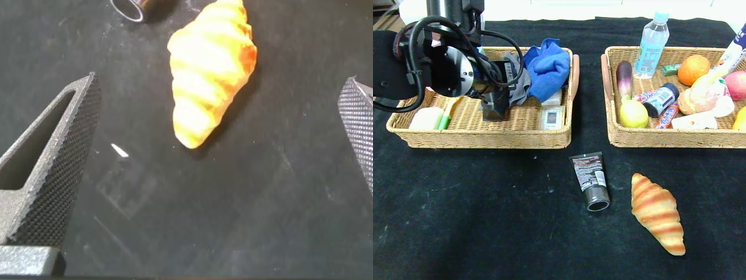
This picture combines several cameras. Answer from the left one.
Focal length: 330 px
Prompt: Determine whether the croissant at (x=213, y=65) is wider than 3.1 cm.
Response: yes

Prompt: Tell me the distance from the camera to the croissant at (x=213, y=65). (Unit: centimetres) Digits only.
Response: 28.7

Prompt: What's your best estimate of how long the croissant at (x=213, y=65) is, in centimetres? Digits only.
Response: 11.7

